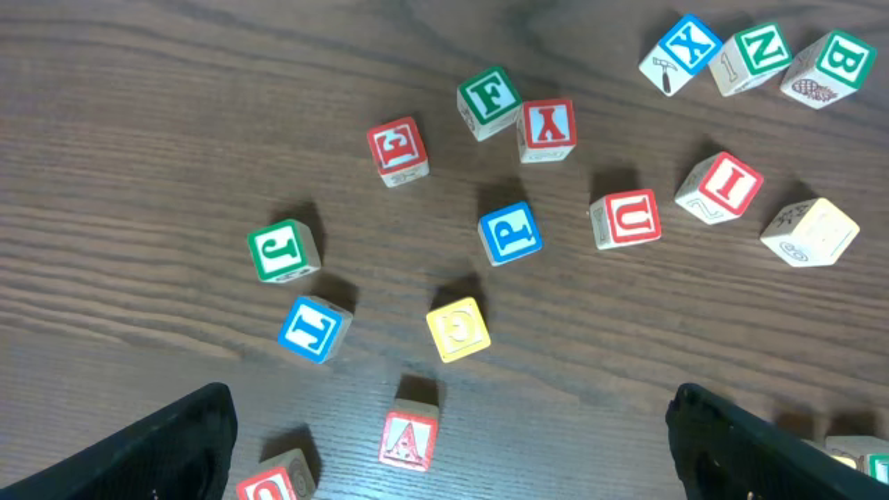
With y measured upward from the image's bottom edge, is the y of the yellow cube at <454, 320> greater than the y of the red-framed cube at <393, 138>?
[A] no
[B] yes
A
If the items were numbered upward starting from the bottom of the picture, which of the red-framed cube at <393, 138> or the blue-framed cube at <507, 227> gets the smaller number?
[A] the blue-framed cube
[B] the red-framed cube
A
